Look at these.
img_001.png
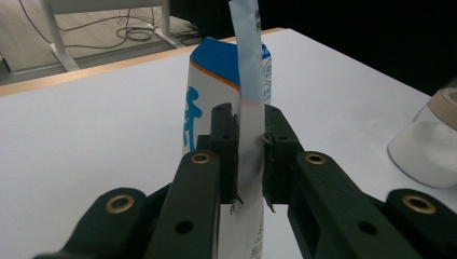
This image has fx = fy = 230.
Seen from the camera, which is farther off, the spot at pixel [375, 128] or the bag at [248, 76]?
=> the spot at pixel [375, 128]
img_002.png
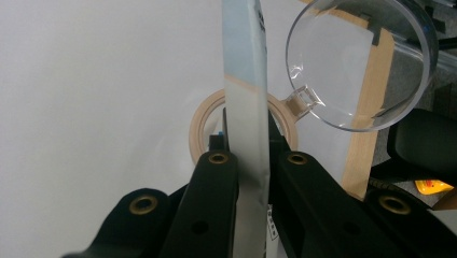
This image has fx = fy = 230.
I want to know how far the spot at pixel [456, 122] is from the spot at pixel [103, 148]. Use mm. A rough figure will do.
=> 468 mm
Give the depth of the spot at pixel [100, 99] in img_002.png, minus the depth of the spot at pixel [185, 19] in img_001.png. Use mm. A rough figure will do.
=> -1701 mm
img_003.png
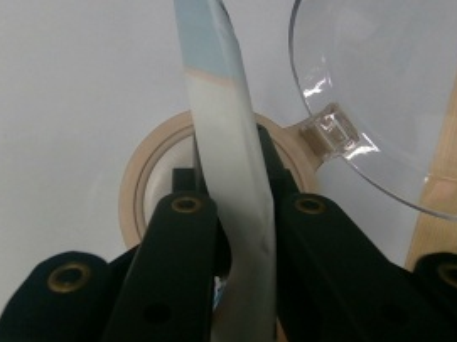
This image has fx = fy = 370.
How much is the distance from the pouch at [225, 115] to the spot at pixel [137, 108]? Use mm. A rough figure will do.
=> 154 mm
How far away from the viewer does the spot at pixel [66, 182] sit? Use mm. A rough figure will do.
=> 228 mm
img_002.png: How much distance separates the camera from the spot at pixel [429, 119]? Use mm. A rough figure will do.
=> 334 mm
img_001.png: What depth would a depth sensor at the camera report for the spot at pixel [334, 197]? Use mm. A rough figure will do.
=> 58 mm
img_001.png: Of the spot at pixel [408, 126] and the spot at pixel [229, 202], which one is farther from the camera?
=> the spot at pixel [408, 126]
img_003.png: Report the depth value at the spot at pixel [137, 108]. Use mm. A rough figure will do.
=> 235 mm
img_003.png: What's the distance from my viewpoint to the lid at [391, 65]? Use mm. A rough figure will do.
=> 212 mm
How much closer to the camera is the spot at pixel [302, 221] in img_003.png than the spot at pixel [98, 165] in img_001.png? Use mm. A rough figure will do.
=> 143 mm
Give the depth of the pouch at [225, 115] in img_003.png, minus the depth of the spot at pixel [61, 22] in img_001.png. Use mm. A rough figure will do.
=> -1714 mm
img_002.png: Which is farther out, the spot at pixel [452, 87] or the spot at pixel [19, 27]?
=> the spot at pixel [452, 87]
